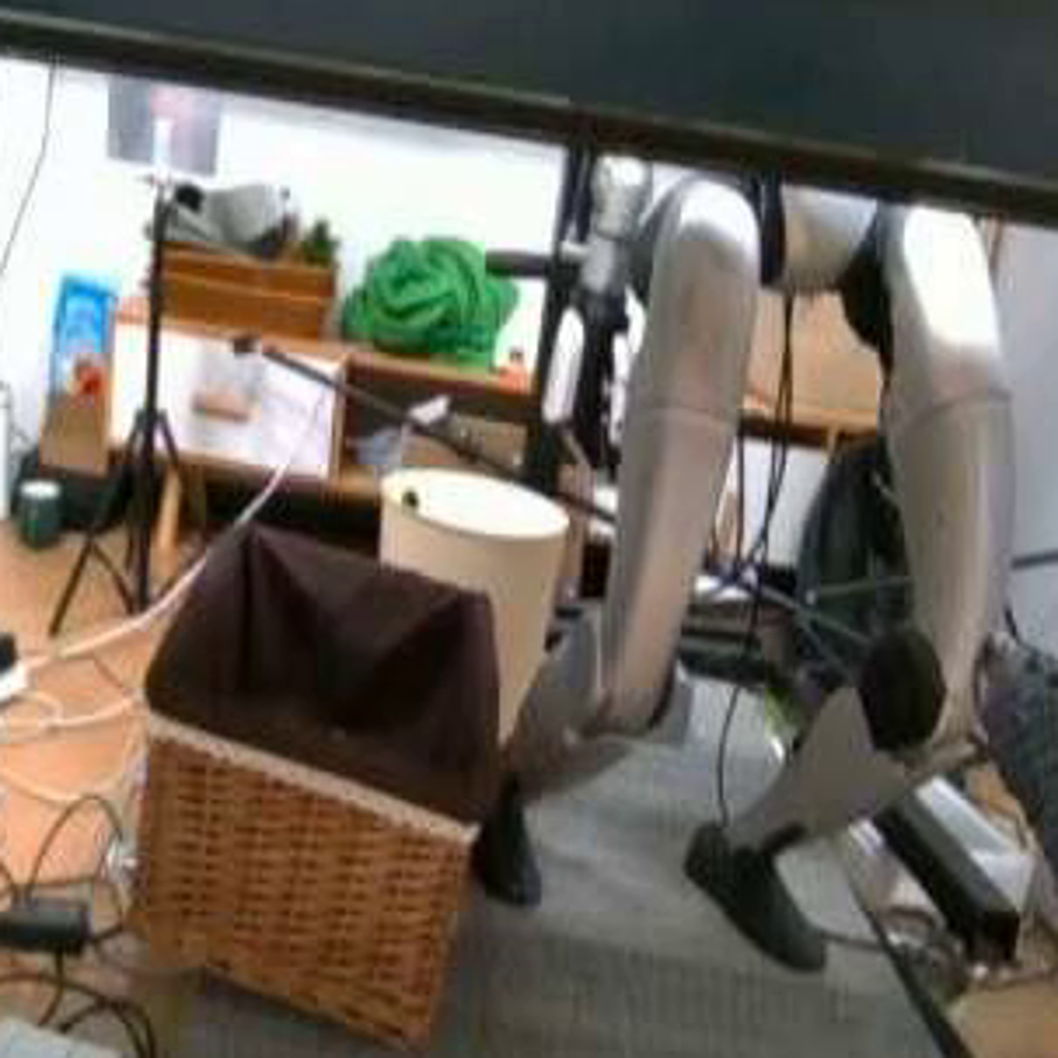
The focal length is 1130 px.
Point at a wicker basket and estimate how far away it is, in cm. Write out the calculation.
Position in the image: (291, 878)
Endpoints: (141, 830), (447, 938)
Apparent size = √((447 − 141)² + (938 − 830)²) = 324 px
Physical size ≈ 28.9 cm
Depth = focal length × physical size / apparent size = 1130 × 28.9 / 324 = 100.8 cm
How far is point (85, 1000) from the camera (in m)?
1.241
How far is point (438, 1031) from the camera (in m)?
1.081
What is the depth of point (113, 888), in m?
1.393
